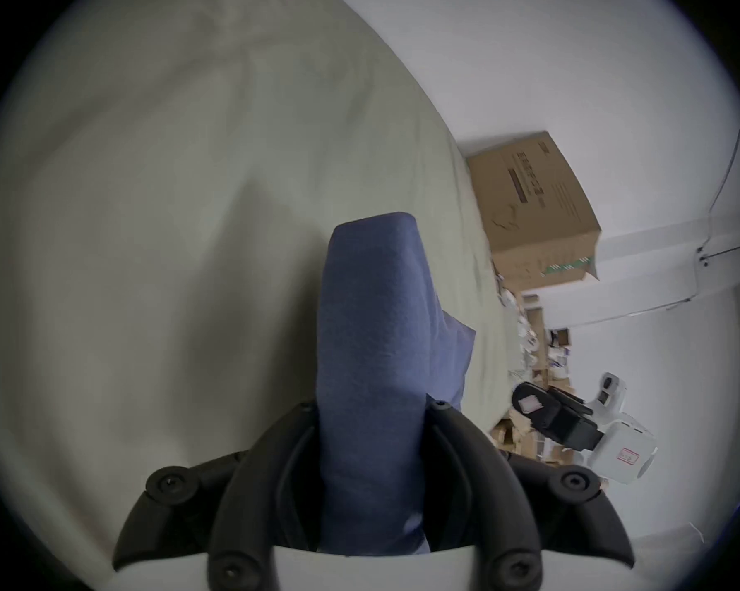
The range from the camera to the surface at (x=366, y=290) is 10.0 cm.
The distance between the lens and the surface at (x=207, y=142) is 9.4 cm.
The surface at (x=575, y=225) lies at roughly 65.2 cm from the camera.
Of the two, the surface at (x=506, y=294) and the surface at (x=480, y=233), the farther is the surface at (x=506, y=294).
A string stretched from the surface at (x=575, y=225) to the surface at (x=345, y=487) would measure 104.9 cm.
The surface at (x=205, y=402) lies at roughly 8.4 cm from the camera.
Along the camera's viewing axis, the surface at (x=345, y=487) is 7.0 cm out.
